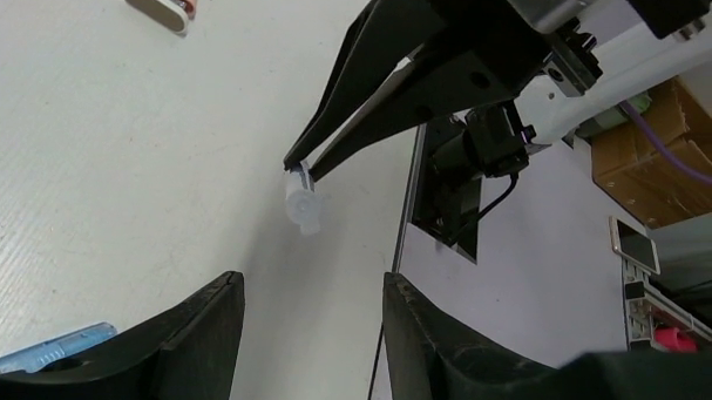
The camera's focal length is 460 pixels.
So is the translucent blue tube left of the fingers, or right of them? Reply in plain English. To bring the tool in line with the translucent blue tube, nudge it left.
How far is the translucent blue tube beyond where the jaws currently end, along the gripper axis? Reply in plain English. The translucent blue tube lies ahead of the gripper tips, along the gripper axis, by 1.6 inches.
